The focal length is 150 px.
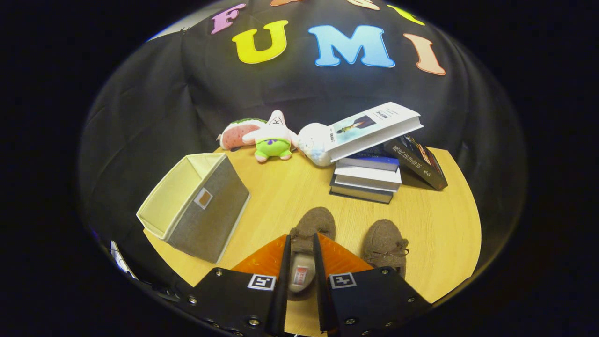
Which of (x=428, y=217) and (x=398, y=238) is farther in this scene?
(x=428, y=217)

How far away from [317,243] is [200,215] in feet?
0.843

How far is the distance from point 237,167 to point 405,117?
1.920 feet

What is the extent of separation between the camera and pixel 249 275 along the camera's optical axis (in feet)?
0.210

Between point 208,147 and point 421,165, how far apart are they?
4.179ft

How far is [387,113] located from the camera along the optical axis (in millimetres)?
330

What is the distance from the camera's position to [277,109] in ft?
2.290

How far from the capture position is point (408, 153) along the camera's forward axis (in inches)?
12.11

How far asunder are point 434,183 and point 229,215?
22.88 inches

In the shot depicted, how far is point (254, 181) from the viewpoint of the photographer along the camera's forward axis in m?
0.488

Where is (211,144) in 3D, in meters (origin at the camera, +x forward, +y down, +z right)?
(0.999, -0.261, -0.711)

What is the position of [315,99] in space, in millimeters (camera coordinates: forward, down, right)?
(625, -395, 49)

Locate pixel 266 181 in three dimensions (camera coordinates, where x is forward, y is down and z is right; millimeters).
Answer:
(481, 25, -122)

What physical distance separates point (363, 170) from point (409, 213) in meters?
0.180

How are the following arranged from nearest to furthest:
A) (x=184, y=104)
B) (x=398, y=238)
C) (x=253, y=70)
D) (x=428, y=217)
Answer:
(x=398, y=238)
(x=428, y=217)
(x=253, y=70)
(x=184, y=104)

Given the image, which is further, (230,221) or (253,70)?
(253,70)

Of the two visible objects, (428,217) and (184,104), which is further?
(184,104)

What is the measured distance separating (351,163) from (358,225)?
173 mm

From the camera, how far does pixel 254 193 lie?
443 millimetres

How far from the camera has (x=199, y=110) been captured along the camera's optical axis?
802 millimetres

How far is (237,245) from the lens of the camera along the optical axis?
30.7cm

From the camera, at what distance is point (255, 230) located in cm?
33.9

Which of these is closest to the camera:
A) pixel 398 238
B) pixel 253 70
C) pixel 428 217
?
pixel 398 238
